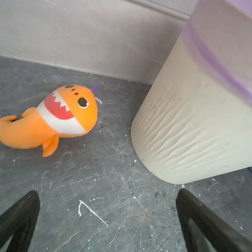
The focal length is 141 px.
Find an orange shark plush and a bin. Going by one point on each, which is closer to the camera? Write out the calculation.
Orange shark plush: pixel (37, 128), depth ≈ 26.5 cm
Bin: pixel (190, 131), depth ≈ 21.6 cm
Comparison: 21.6 < 26.5
Closer to the camera: bin
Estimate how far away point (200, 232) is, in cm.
7.7
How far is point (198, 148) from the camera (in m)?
0.223
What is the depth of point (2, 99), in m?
0.348
